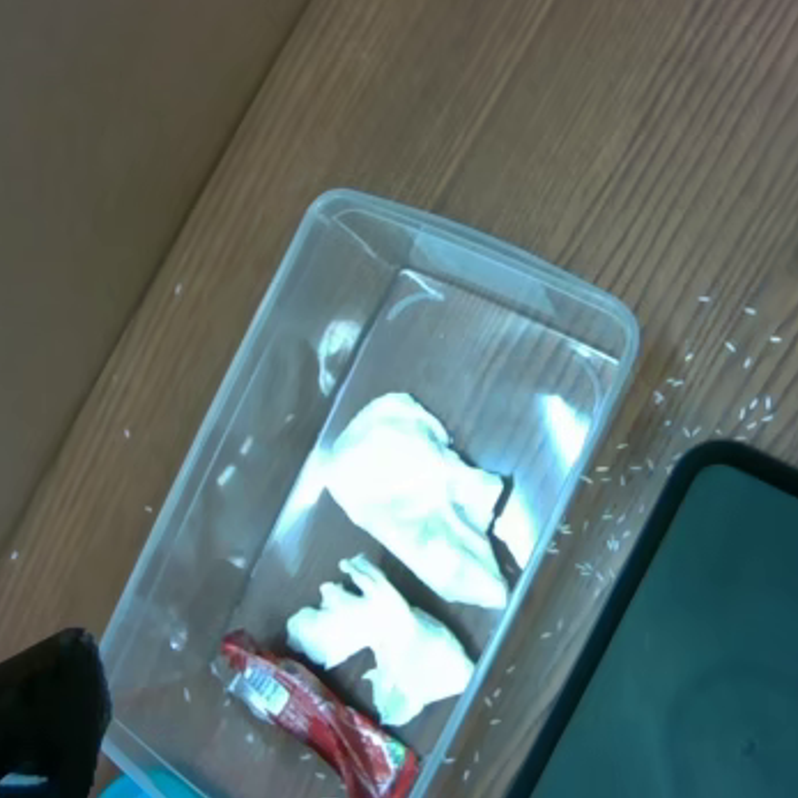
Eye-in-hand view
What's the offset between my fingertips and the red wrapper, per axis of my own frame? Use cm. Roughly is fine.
Left: 11 cm, down: 27 cm, forward: 26 cm
